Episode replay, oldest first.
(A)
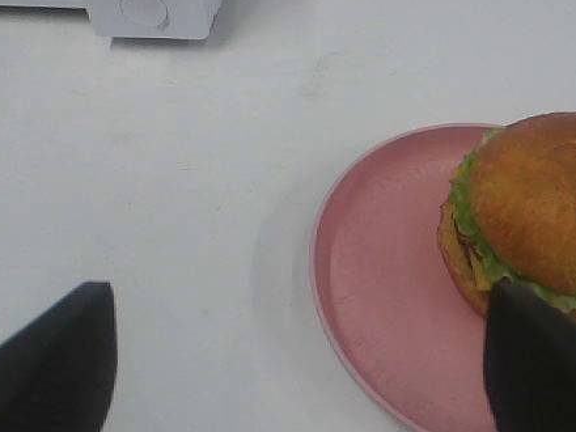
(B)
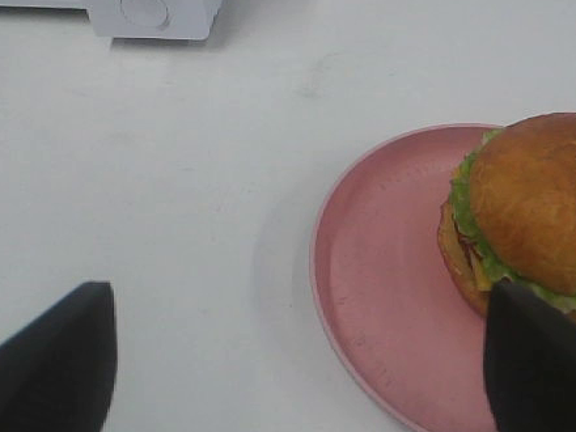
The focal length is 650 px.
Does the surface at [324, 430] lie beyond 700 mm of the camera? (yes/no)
no
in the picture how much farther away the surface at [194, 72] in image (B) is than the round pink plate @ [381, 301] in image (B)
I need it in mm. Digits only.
128
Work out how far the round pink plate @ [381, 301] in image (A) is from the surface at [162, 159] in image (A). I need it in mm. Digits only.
187
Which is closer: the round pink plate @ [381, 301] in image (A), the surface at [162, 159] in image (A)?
round pink plate @ [381, 301] in image (A)
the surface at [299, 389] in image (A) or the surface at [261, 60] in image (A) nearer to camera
surface at [299, 389] in image (A)
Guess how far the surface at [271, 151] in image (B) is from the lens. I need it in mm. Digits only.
466
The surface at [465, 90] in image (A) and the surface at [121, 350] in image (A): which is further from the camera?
surface at [465, 90] in image (A)
